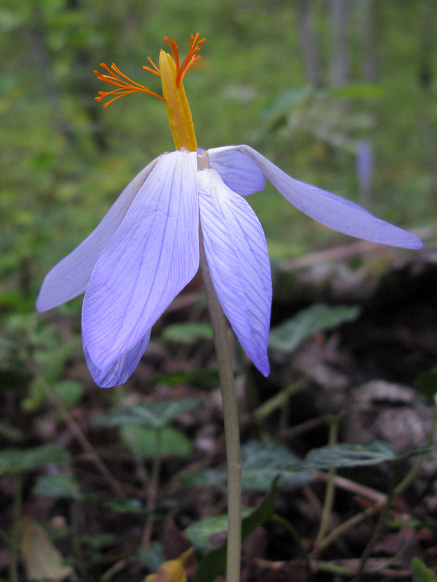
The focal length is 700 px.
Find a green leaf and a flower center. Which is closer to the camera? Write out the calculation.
Green leaf: pixel (259, 468), depth ≈ 19.4 cm
Flower center: pixel (169, 89), depth ≈ 14.8 cm
Compare the depths: 14.8 < 19.4
Answer: flower center
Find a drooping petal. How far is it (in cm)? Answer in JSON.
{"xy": [143, 261], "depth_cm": 13.1}
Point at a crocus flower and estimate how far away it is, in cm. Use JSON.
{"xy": [171, 238], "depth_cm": 13.3}
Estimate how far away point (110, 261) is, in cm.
13.1
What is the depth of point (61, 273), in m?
0.153
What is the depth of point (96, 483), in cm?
25.9
